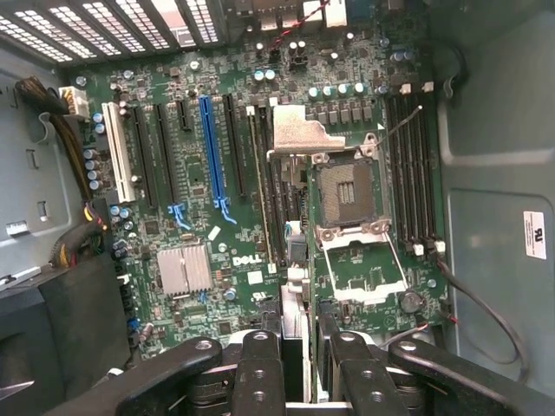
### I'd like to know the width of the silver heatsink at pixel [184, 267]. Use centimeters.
4.4 centimeters

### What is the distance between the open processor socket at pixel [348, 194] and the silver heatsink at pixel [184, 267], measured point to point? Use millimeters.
164 millimeters

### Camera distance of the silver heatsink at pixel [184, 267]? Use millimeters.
309 millimeters

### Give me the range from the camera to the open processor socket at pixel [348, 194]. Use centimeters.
31.6 centimeters

